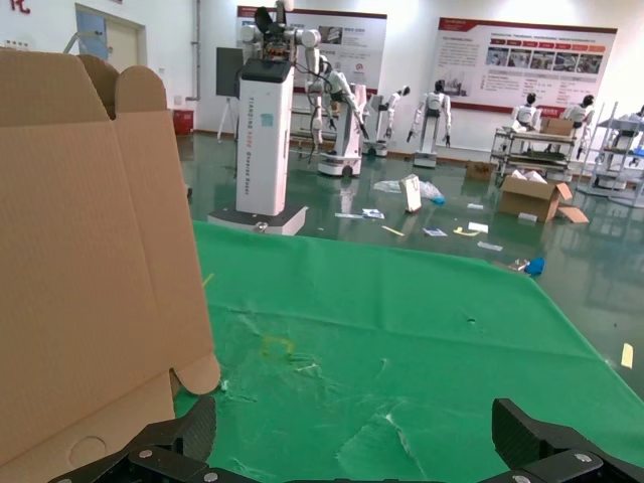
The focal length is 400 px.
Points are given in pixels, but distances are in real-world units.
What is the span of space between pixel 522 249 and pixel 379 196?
161.6cm

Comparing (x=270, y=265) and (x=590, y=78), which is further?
(x=590, y=78)

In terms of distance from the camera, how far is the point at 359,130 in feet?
15.94

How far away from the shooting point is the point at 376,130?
19.677 feet

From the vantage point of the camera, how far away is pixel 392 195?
4301mm

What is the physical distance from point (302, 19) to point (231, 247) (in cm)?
605.8

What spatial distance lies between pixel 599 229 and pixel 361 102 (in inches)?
112.78

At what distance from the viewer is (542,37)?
5.17 metres

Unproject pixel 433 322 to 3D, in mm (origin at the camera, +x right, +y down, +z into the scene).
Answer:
(153, 110, 553)

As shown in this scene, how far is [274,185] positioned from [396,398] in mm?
2096

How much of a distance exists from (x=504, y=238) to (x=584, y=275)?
0.70 meters

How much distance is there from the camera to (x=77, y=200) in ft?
0.97

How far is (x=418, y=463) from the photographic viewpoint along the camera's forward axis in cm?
33.1

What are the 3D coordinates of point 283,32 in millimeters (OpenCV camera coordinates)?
(-229, -1183, 2193)

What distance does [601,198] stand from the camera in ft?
16.00

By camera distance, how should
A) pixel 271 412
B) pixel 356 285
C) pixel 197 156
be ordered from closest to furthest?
pixel 271 412 → pixel 356 285 → pixel 197 156

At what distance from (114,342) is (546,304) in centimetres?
62.3

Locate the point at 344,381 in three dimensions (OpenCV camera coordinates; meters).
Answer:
(0.022, 0.147, 0.420)

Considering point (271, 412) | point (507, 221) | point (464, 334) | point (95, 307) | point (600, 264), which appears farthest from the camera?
point (507, 221)

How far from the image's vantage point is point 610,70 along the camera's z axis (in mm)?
5066

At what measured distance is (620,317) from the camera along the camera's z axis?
208.9 cm

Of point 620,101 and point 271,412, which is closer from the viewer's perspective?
point 271,412

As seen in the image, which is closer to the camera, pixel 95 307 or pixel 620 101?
pixel 95 307
